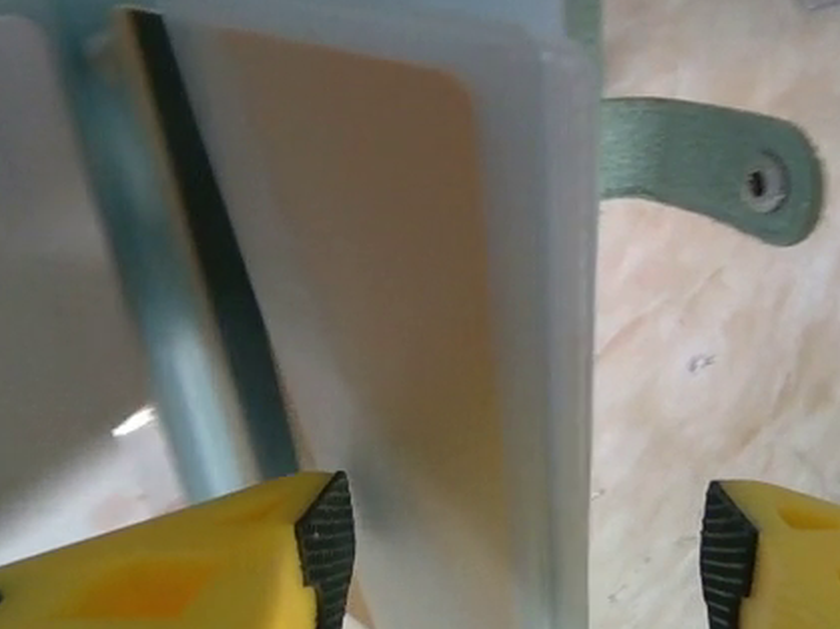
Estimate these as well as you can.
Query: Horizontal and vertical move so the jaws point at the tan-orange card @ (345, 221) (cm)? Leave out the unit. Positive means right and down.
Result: -1.9, -3.8
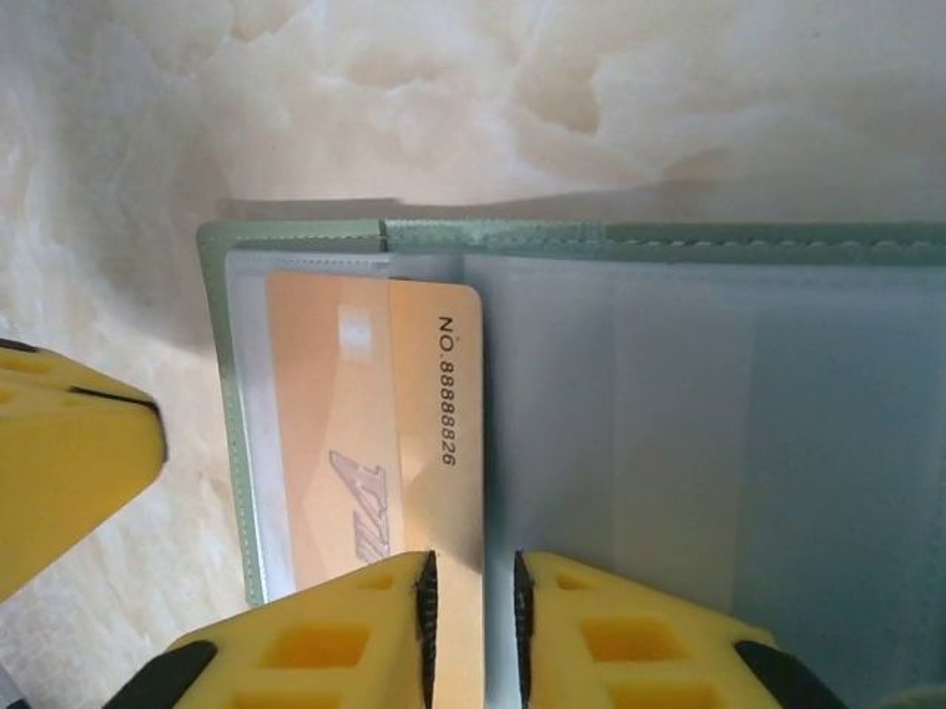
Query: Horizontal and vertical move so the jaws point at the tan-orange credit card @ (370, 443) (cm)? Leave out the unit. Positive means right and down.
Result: -1.9, -1.5
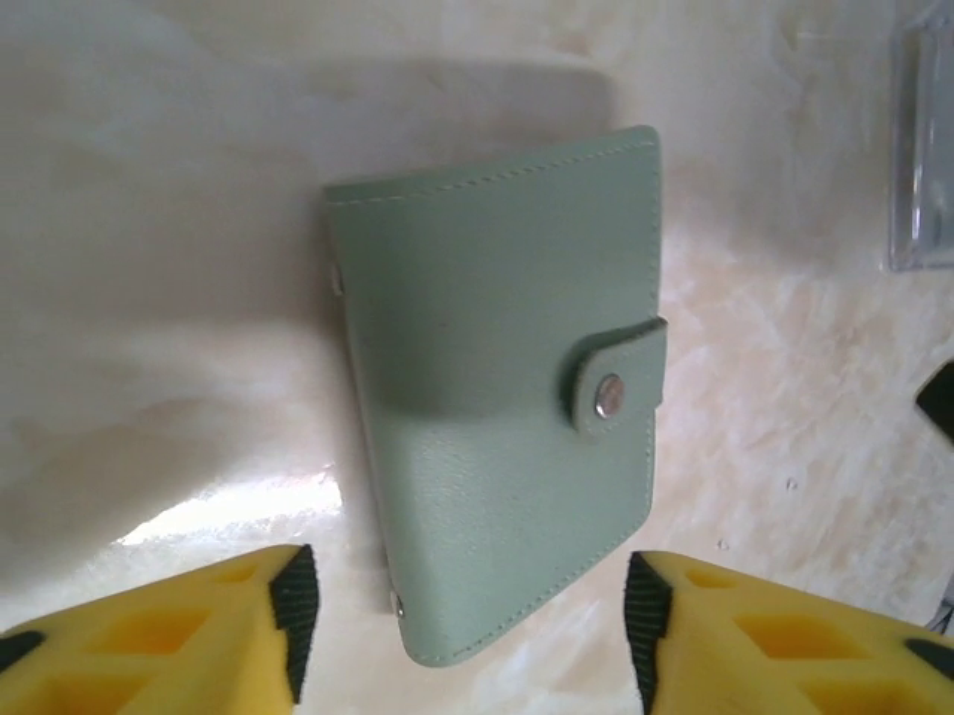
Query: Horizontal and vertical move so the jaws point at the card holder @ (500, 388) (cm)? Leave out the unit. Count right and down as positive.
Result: +0.5, -1.8
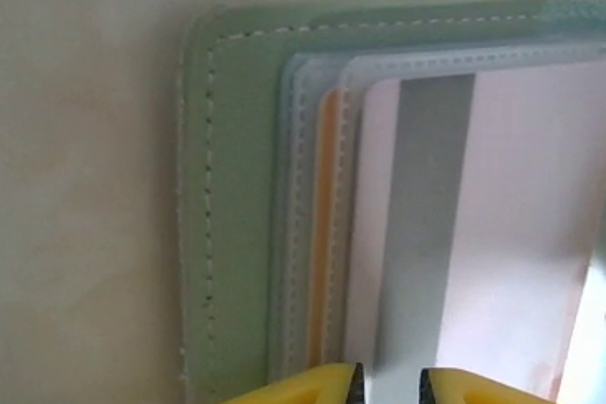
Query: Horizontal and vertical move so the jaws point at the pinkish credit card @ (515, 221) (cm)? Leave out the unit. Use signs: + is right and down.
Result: +1.9, -1.8
